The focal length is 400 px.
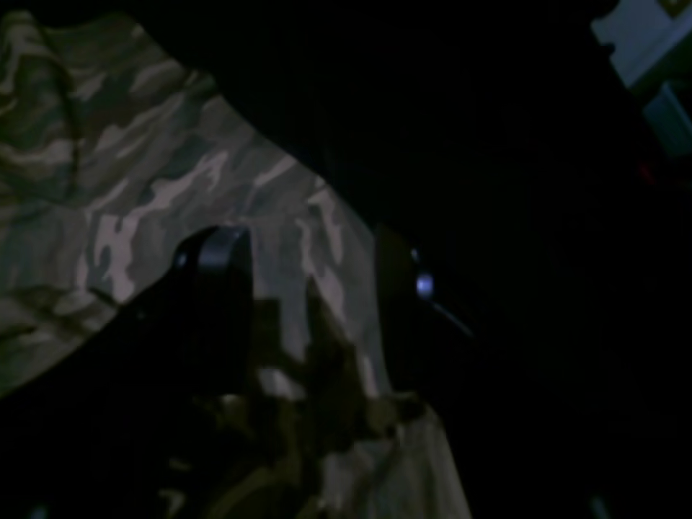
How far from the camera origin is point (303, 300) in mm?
257

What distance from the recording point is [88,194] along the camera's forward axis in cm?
23.7

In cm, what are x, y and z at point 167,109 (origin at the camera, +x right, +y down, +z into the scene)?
(-13.3, -11.2, 28.3)

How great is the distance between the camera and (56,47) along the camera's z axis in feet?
0.89

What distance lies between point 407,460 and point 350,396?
48 mm

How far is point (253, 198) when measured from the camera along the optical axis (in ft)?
0.91

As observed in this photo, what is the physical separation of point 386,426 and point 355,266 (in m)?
0.10

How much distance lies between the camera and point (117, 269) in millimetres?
226

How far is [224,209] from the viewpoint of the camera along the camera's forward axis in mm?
266

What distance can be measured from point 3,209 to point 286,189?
0.578 ft

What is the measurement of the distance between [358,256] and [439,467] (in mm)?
140

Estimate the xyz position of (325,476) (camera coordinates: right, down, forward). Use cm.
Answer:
(-1.2, 12.0, 21.8)

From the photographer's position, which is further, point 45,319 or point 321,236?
point 321,236

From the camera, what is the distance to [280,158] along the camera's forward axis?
30.0 cm

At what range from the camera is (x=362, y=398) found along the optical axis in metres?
0.24

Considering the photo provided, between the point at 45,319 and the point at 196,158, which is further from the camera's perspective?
the point at 196,158

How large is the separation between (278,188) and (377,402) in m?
0.16

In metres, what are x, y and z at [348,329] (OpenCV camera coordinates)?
(0.001, 0.046, 0.260)

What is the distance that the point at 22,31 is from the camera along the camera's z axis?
26.0 cm

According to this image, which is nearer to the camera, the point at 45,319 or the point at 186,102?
the point at 45,319

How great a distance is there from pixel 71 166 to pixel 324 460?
0.24 m
